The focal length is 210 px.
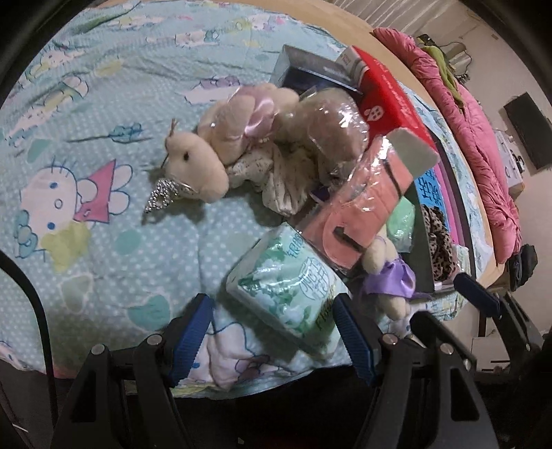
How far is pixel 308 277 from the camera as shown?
0.382 ft

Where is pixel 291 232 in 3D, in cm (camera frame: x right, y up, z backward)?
(1.0, 0.5, -12.5)

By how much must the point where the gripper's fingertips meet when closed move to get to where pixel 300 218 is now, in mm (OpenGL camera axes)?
(20, 52, -23)

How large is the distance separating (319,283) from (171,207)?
105mm

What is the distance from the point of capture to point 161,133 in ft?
0.439

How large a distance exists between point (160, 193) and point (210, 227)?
4.0 cm

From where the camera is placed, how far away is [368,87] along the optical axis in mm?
148

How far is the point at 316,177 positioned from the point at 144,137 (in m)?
0.136

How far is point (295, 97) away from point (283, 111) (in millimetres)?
19

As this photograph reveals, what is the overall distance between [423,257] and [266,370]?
0.185 meters

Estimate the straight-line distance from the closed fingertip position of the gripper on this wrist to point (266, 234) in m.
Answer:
0.040

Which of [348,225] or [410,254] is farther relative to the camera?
[410,254]

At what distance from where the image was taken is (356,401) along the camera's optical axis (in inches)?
6.07

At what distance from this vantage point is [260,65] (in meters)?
0.211

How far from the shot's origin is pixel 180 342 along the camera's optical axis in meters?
0.073

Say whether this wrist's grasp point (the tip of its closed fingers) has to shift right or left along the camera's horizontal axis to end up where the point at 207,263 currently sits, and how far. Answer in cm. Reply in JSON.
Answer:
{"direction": "left", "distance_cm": 4.1}

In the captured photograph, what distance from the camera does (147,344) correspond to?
6.7cm

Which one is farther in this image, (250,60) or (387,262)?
(250,60)

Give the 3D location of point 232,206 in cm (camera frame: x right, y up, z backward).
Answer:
(-2.9, 2.4, -14.4)

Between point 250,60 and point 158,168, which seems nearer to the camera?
point 158,168

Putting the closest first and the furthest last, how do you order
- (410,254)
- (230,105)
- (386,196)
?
(230,105)
(386,196)
(410,254)

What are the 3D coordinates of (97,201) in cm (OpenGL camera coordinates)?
(-12.2, 2.8, -10.7)

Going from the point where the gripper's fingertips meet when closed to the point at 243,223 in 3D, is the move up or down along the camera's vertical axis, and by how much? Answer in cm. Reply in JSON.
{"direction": "up", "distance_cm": 4.7}

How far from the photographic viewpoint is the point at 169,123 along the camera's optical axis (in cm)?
13.8

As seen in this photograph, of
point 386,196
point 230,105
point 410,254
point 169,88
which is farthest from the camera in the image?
point 410,254

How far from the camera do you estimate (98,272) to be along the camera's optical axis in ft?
0.325

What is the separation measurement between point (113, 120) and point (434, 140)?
539 millimetres
